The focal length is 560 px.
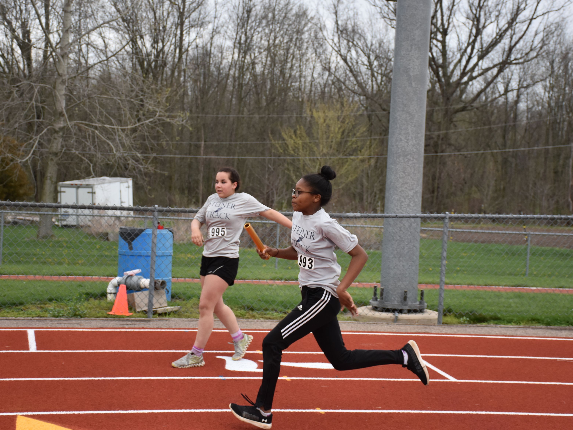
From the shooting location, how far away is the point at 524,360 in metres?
6.94

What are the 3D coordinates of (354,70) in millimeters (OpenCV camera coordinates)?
(4661, -9871, 38057)

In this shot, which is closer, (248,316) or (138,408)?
(138,408)

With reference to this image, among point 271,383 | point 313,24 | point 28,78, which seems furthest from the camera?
point 313,24

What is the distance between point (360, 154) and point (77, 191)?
54.8 ft

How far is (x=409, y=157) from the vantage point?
355 inches

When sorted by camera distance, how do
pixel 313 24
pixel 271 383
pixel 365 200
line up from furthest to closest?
pixel 313 24 → pixel 365 200 → pixel 271 383

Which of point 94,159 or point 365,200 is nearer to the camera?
point 94,159

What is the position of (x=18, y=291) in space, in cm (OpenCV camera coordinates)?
(-474, 136, 994)

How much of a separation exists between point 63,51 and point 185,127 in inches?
782

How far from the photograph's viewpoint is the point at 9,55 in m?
28.0

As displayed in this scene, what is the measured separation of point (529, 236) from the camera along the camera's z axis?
1496 centimetres

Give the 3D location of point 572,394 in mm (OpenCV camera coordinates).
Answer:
(2921, 1828, 5651)

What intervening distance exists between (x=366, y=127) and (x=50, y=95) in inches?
787

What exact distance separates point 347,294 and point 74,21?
809 inches

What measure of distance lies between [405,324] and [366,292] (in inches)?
118

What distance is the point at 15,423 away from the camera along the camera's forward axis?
4.35 m

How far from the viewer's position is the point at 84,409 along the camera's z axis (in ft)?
15.4

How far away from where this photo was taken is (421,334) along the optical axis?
26.8ft

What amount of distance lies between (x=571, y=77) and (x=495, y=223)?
56.3 feet

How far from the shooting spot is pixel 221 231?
576cm

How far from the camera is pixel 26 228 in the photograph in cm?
1908

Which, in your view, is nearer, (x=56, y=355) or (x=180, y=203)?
(x=56, y=355)
